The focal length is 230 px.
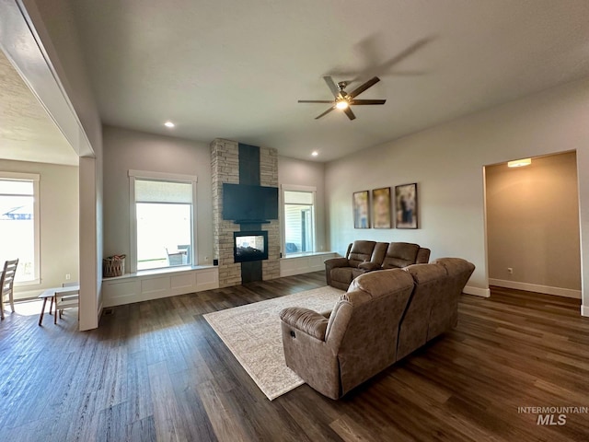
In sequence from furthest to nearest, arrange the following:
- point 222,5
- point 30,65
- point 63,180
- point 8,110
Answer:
point 63,180, point 8,110, point 222,5, point 30,65

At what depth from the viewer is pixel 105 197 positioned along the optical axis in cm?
462

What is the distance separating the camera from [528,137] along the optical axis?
3910 millimetres

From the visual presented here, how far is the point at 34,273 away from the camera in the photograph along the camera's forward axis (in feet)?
17.1

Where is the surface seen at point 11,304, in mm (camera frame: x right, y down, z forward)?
(-5012, 1475, 4133)

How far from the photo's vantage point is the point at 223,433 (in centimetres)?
162

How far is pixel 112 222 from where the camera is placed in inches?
184

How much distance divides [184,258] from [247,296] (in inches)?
75.4

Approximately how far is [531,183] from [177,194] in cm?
751

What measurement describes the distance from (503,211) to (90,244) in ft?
25.4

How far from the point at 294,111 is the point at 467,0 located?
267 centimetres

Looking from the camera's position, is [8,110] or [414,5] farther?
[8,110]

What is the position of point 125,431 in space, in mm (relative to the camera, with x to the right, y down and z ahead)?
(-1196, 1490, 1653)

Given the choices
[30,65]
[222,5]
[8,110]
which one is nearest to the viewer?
[30,65]

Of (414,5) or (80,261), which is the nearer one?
(414,5)

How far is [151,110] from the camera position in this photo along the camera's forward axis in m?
4.07

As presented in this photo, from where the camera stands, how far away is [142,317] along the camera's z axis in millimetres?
3793

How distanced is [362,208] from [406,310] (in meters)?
4.66

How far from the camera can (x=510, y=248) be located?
499cm

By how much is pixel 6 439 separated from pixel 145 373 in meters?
0.87

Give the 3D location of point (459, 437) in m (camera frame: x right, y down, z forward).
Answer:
(1.09, 1.43, 1.54)

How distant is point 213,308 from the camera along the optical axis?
4.10 m

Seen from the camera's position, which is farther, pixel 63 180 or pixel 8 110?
pixel 63 180
